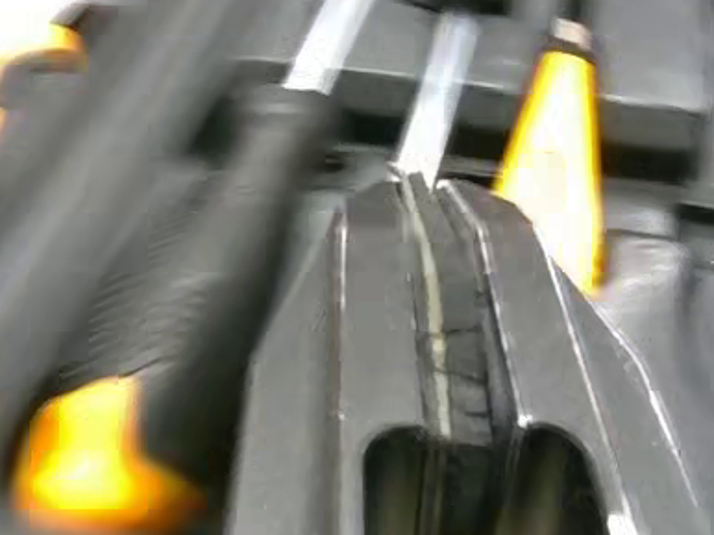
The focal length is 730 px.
Question: Work out how far the screwdrivers located at (444, 76) is from the camera's viewpoint. In millimetres, please.
Answer: I'd say 149 millimetres.

Question: How far off is the spot at pixel (315, 269) from whoever took this picture, in millimetres?
Answer: It's roughly 71 millimetres from the lens.

Question: Which is farther from the spot the photo was taken from, the spot at pixel (666, 95) or the spot at pixel (10, 511)?
Answer: That's the spot at pixel (666, 95).

Question: Who's farther from the camera here, the spot at pixel (430, 234) or the spot at pixel (91, 217)?
Answer: My answer is the spot at pixel (91, 217).

